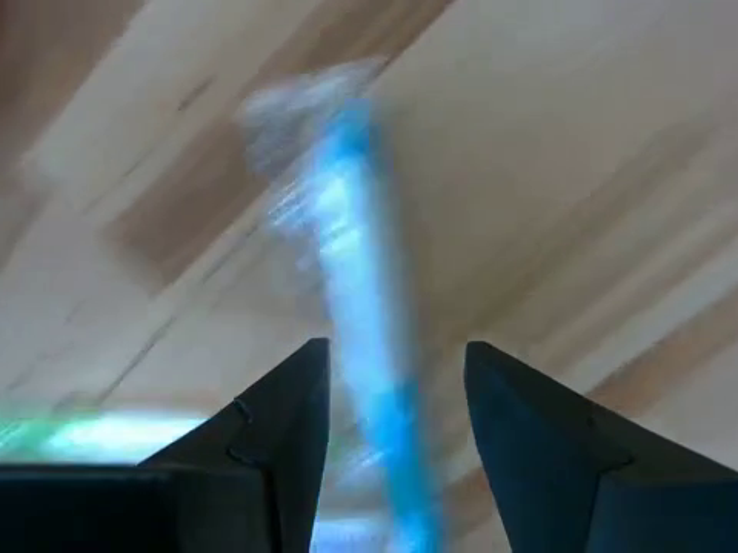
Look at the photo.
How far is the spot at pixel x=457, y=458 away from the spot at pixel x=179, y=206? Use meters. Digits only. 0.099
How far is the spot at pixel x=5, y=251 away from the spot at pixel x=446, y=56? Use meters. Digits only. 0.117
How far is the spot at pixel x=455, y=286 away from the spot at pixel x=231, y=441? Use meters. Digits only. 0.075
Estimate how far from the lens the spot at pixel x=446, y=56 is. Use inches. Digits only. 4.2
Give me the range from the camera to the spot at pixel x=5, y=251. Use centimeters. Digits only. 12.1
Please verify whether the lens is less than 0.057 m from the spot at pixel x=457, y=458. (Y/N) N
